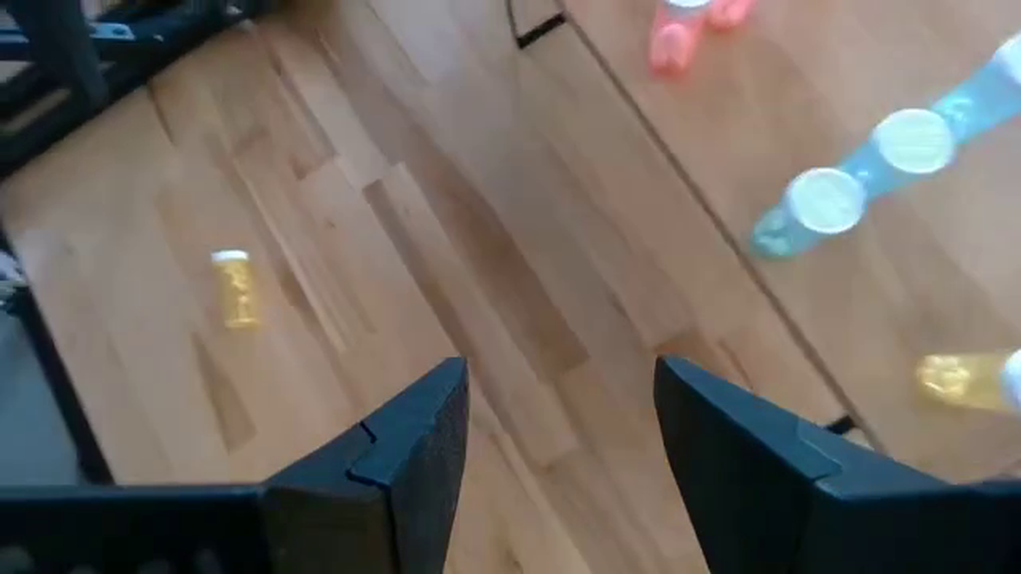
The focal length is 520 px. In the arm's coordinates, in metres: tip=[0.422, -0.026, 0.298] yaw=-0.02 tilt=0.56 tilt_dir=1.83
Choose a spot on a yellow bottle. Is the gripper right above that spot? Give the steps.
Yellow bottle: at (973, 381)
Where the gripper would land: (600, 377)
Gap right in the image ~ 0.175 m
Gap up in the image ~ -0.002 m
Image right, in the arm's axes = (cos(yaw), sin(yaw)) = (cos(-0.02), sin(-0.02)) = (1.000, -0.020)
Image up, in the arm's axes = (-sin(yaw), cos(yaw)) = (0.020, 1.000)
Move = gap right * image right + gap up * image up = 0.175 * (1.000, -0.020) + (-0.002) * (0.020, 1.000) = (0.175, -0.005) m
Goal = tip + move = (0.422, -0.026) + (0.175, -0.005) = (0.597, -0.031) m
Distance to move = sqrt(0.175**2 + (-0.005)**2) = 0.175 m
Lined up (within 0.02 m)? 0.175 >= 0.02, so no
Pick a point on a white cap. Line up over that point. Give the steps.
White cap: at (823, 193)
Where the gripper would land: (600, 377)
Gap right in the image ~ 0.093 m
Gap up in the image ~ 0.070 m
Image right, in the arm's axes = (cos(yaw), sin(yaw)) = (cos(-0.02), sin(-0.02)) = (1.000, -0.020)
Image up, in the arm's axes = (-sin(yaw), cos(yaw)) = (0.020, 1.000)
Move = gap right * image right + gap up * image up = 0.093 * (1.000, -0.020) + 0.070 * (0.020, 1.000) = (0.094, 0.068) m
Goal = tip + move = (0.422, -0.026) + (0.094, 0.068) = (0.516, 0.042) m
Distance to move = sqrt(0.094**2 + 0.068**2) = 0.116 m
Lined up already (within 0.02 m)? 0.116 >= 0.02, so no
